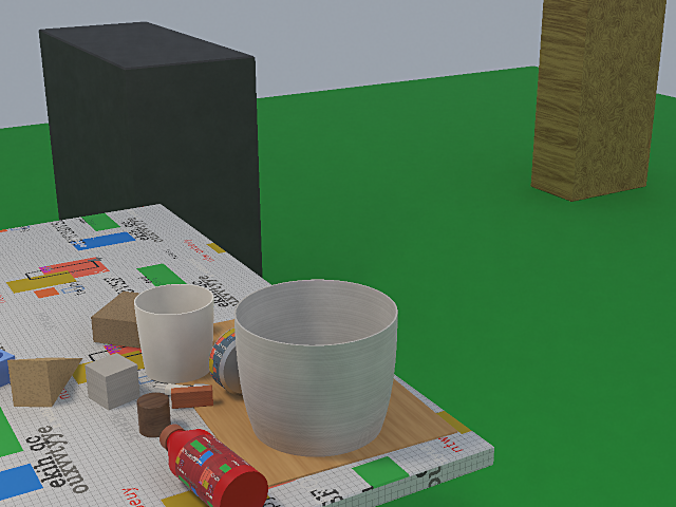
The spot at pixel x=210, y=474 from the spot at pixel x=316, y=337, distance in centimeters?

29.7 centimetres

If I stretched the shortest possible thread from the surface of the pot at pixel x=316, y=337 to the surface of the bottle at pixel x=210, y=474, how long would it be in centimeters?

6.1 centimetres

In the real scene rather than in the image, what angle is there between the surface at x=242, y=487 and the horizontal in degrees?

90 degrees

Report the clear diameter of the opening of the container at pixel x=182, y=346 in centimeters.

10.1 centimetres

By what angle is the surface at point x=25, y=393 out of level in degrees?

90 degrees

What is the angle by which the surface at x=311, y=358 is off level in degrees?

90 degrees

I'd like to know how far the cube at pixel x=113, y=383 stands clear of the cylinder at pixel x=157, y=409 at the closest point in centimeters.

6.1 centimetres

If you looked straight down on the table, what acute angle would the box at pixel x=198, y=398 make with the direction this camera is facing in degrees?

82 degrees

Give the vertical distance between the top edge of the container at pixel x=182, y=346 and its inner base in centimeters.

9.9 centimetres

